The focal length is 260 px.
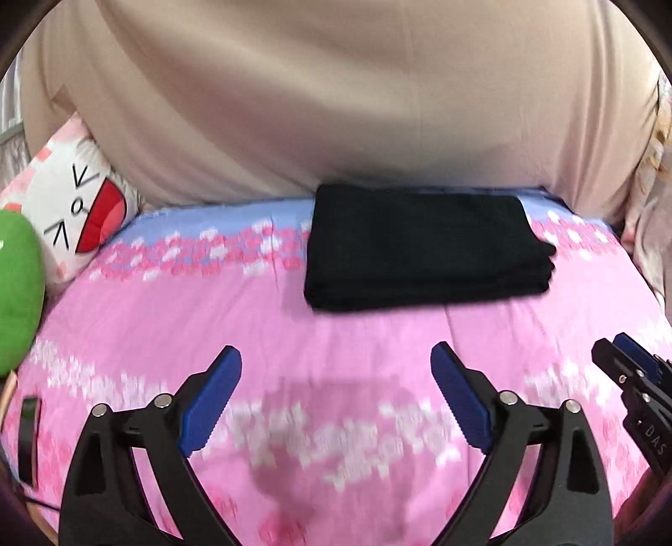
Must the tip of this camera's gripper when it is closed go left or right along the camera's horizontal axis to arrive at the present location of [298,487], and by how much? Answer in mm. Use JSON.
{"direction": "left", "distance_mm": 27}

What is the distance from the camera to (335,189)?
392mm

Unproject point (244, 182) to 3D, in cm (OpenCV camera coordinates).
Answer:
(-17.2, -17.6, 45.2)

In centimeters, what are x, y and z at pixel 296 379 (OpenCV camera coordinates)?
(-3.5, 9.6, 22.4)

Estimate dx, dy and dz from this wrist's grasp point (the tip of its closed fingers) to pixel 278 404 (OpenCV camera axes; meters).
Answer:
(-0.049, 0.080, 0.074)

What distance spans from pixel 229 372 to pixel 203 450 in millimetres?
154

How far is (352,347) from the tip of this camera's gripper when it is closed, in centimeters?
12.3

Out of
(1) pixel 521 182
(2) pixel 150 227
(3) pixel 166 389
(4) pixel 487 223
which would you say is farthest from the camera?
(2) pixel 150 227

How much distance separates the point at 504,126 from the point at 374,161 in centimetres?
22.8

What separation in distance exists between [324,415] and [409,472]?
0.09 meters

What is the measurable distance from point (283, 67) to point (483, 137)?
309 mm

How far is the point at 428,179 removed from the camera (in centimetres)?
40.7

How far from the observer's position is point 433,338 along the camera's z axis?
0.24 metres

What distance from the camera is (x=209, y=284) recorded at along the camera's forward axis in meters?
0.33

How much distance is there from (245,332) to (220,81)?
1.138 feet

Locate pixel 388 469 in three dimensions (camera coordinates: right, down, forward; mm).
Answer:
(41, 150, 155)

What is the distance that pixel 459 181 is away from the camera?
1.368ft

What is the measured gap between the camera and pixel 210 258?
0.38 m

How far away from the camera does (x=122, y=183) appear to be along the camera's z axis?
44.8 centimetres

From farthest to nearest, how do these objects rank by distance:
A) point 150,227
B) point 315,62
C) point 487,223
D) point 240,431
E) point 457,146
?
1. point 150,227
2. point 457,146
3. point 487,223
4. point 315,62
5. point 240,431

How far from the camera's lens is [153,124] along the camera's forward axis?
331mm

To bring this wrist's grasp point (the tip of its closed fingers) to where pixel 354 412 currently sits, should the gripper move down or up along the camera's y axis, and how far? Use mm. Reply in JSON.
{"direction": "down", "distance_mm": 81}

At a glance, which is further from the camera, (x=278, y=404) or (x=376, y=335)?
(x=376, y=335)

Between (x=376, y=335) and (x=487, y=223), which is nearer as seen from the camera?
(x=376, y=335)

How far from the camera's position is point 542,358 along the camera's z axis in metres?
0.20

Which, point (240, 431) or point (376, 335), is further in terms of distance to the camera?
point (376, 335)

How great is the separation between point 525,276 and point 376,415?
0.23 m
